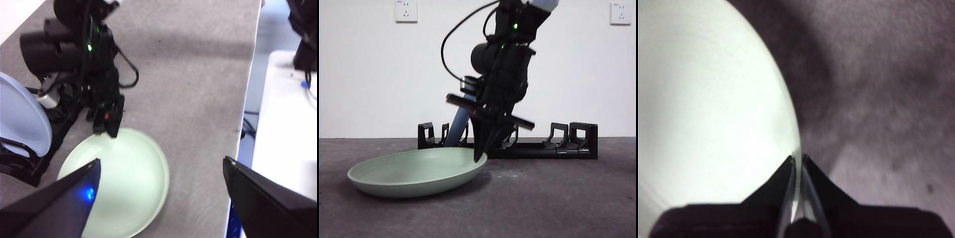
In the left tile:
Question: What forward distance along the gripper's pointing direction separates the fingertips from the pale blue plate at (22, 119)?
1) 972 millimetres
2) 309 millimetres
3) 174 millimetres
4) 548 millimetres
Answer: 2

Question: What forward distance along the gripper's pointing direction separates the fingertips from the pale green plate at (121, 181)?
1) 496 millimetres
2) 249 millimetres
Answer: 2

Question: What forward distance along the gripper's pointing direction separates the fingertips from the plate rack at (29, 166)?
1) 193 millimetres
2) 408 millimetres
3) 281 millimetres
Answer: 3

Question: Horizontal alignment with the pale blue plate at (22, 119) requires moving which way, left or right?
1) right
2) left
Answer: 2

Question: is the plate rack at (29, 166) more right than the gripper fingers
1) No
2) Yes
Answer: 1

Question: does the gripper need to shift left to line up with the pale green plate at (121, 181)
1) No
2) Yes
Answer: 2

